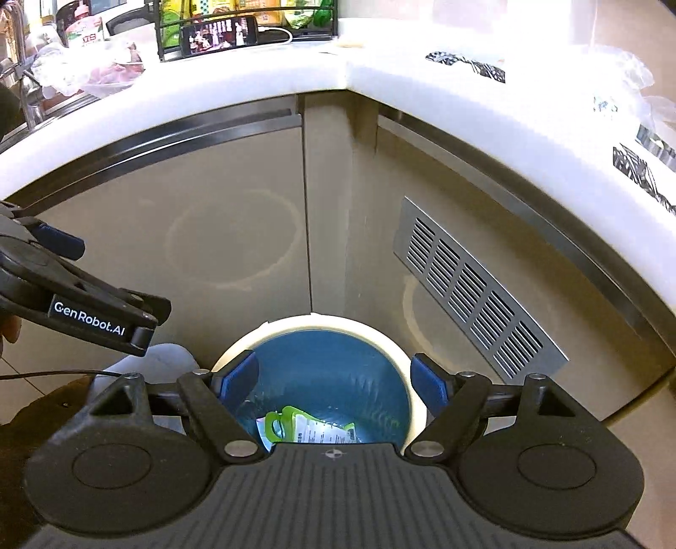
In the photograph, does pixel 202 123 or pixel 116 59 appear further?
pixel 116 59

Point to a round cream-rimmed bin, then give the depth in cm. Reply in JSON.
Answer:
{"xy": [292, 327], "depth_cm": 47.5}

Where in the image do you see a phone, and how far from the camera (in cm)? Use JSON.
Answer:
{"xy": [220, 36], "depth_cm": 47.2}

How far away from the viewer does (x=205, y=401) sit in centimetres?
7.5

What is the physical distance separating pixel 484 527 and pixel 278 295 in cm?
48.2

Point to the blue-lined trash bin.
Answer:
(416, 405)

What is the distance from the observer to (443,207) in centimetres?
27.9

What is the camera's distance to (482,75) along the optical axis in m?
0.185

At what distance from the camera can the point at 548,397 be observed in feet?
0.243

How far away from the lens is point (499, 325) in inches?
10.20

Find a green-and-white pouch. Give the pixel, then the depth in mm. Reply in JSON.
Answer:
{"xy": [310, 428], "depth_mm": 544}

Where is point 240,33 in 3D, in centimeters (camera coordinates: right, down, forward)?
(-19.9, -52.0, 48.6)

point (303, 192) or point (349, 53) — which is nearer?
point (349, 53)

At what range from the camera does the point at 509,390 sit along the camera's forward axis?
81 millimetres

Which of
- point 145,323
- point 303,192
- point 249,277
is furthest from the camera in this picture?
point 249,277

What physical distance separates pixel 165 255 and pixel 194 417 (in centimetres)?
33.7

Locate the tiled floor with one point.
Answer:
[25,384]

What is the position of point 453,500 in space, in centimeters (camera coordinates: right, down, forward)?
(2.0, 3.7, 4.1)

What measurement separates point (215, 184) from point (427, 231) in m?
0.237

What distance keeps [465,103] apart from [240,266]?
344 mm

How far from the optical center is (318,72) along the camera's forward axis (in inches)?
11.09

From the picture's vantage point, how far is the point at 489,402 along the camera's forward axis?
0.257 feet
